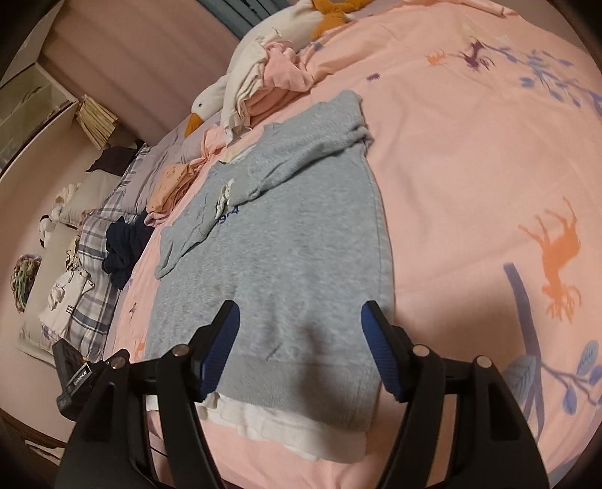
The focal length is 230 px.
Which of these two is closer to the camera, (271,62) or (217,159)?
(271,62)

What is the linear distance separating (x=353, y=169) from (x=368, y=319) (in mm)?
160

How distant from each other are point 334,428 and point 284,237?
17.2cm

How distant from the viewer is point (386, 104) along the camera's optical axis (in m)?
0.249

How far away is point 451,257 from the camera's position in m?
0.126

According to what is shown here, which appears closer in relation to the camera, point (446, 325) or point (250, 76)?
point (446, 325)

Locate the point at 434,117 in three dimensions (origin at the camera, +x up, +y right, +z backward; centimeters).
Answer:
(13.7, 14.1, -18.9)

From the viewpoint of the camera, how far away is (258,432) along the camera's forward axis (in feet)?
0.428

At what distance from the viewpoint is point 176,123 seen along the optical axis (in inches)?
50.09

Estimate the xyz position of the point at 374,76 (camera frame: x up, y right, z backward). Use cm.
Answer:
(28.5, 12.1, -29.7)

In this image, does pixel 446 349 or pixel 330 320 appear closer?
pixel 446 349

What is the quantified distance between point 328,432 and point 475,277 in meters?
0.128

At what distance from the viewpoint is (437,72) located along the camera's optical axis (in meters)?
0.222

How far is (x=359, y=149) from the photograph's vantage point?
0.224 m

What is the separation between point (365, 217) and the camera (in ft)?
0.588

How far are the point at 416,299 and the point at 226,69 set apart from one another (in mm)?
1508

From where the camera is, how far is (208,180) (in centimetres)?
49.6

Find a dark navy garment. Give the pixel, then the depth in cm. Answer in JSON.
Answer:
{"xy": [121, 247], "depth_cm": 58.1}
